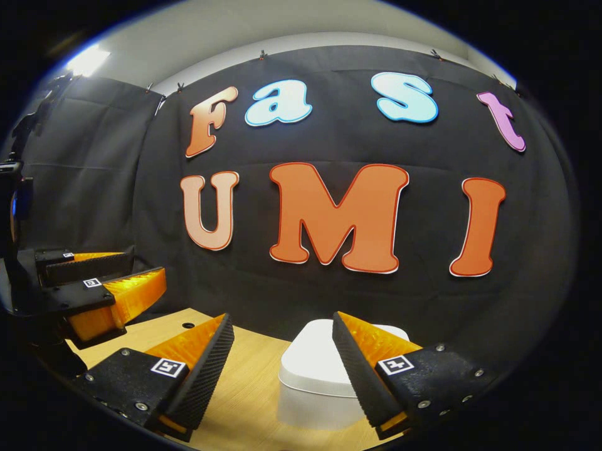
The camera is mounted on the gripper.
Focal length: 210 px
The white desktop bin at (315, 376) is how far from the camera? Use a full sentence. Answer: Along the camera's viewing axis, the white desktop bin at (315, 376) is 0.194 m out.
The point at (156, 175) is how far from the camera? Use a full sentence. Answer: Along the camera's viewing axis, the point at (156, 175) is 0.672 m out.
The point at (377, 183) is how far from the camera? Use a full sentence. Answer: Along the camera's viewing axis, the point at (377, 183) is 0.443 m out.
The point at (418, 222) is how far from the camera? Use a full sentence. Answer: Along the camera's viewing axis, the point at (418, 222) is 0.423 m out.
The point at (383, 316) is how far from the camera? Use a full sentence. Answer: Along the camera's viewing axis, the point at (383, 316) is 0.474 m out.
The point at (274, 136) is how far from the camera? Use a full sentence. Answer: Along the camera's viewing axis, the point at (274, 136) is 0.522 m out.
